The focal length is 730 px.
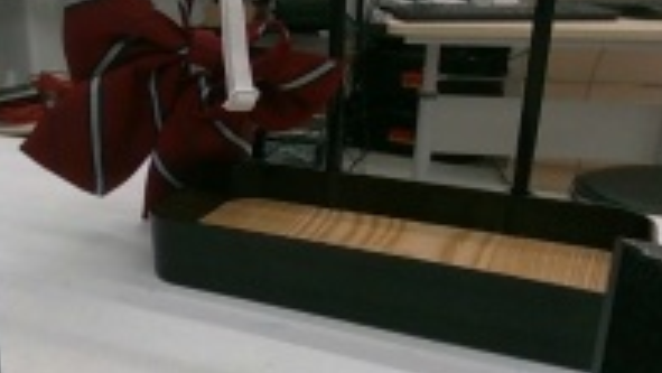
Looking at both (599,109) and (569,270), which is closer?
(569,270)

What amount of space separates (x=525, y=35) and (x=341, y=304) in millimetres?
1223

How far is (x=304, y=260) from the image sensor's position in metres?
0.283

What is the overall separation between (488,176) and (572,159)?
418mm

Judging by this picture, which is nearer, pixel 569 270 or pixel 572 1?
pixel 569 270

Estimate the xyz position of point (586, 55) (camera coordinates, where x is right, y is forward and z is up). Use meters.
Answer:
(0.706, 2.233, 0.362)

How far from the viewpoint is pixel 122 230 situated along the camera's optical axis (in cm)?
36.7

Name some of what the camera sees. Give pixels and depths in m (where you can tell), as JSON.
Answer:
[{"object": "tray", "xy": [398, 280], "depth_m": 0.273}, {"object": "dark red striped bow tie", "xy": [162, 102]}]

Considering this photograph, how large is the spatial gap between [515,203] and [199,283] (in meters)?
0.153

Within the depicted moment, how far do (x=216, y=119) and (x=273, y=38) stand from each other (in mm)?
44

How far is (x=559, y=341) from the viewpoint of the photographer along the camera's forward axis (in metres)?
0.260

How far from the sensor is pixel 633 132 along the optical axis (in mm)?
1922

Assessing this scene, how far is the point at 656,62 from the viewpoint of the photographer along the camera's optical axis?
2.225 m

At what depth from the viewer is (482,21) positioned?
58.38 inches

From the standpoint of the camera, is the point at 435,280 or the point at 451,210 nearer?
the point at 435,280

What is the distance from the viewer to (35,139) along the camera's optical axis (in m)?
0.328

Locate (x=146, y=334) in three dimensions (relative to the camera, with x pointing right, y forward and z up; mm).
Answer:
(-69, 265, -56)

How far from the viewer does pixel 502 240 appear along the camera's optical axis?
34.9cm
